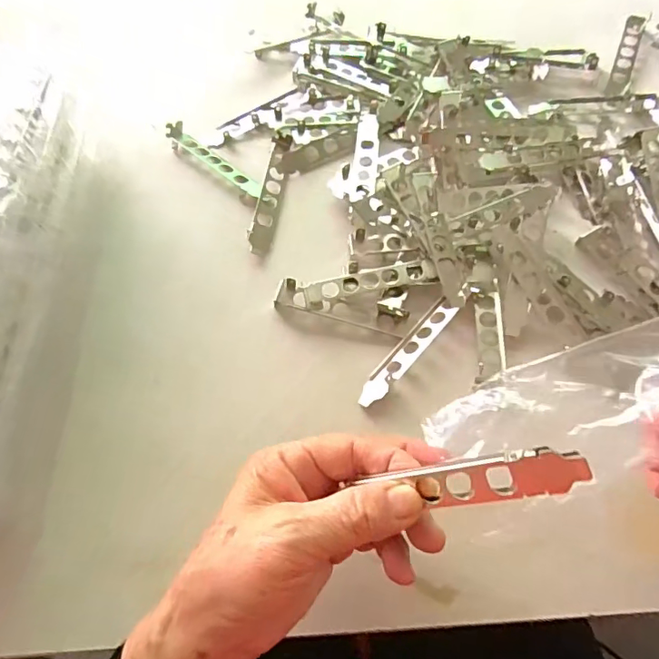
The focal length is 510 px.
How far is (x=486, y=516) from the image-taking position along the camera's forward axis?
1.063 feet

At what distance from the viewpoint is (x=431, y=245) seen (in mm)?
385

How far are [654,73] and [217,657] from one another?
0.574 m

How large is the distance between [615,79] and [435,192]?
230mm

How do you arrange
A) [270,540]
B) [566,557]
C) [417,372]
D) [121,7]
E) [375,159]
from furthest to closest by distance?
[121,7] > [375,159] > [417,372] > [566,557] > [270,540]

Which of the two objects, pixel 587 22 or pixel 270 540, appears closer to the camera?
pixel 270 540

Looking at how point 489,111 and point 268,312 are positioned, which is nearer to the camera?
point 268,312

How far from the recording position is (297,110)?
0.467 m

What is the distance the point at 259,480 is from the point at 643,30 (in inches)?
21.89

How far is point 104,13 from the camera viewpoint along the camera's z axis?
0.488 metres

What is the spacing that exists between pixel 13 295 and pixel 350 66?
363mm

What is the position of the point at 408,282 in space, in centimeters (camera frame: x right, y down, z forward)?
(6.0, -3.5, 38.5)

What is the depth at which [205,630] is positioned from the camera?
22.2 centimetres

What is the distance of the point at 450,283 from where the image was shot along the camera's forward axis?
1.218 feet

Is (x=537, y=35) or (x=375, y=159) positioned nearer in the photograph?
(x=375, y=159)

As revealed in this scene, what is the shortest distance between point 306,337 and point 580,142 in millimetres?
286

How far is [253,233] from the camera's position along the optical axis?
16.25 inches

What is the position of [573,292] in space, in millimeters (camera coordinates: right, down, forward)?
(180, -27, 376)

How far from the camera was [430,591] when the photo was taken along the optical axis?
1.002 ft

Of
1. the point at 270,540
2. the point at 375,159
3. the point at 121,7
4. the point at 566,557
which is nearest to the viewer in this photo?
the point at 270,540

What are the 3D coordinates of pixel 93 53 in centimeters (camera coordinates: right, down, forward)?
(-21.3, -25.0, 45.5)

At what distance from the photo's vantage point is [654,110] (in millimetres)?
455

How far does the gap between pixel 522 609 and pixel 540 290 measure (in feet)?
0.693
